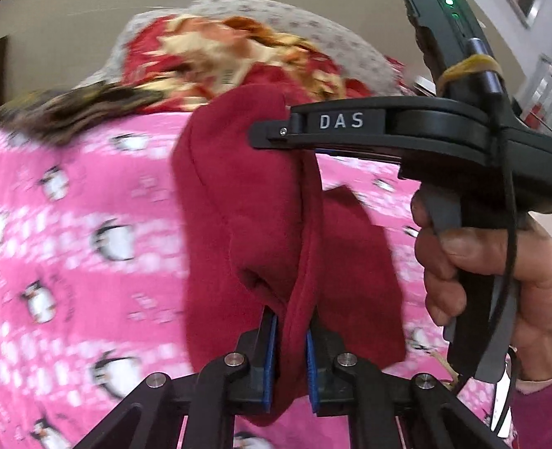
Query: Report the depth value at the pink penguin-print blanket near (x=86, y=257).
A: 0.356 m B: 0.206 m C: 0.119 m D: 0.069 m
Result: B
Query: How far away does the spot at pixel (x=172, y=292) sit from the point where this was shot?
A: 0.928 m B: 0.226 m C: 0.458 m D: 1.881 m
Result: B
Query: distance from camera to the spot at pixel (x=101, y=318)?
A: 0.183 m B: 0.088 m
Result: A
Query: Could you work out the distance between the spot at pixel (x=410, y=215) and the pink penguin-print blanket near (x=86, y=257)?
A: 2.295 m B: 1.092 m C: 0.520 m D: 0.247 m
Result: C
Query: In the actual world, the spot at pixel (x=393, y=48) is how far from the spot at pixel (x=474, y=225)?
A: 0.801 m B: 1.351 m C: 2.278 m D: 0.475 m
Result: B
Query: is the spot at pixel (x=410, y=215) more distant from the lens than the spot at pixel (x=462, y=240)
A: Yes B: No
Result: A
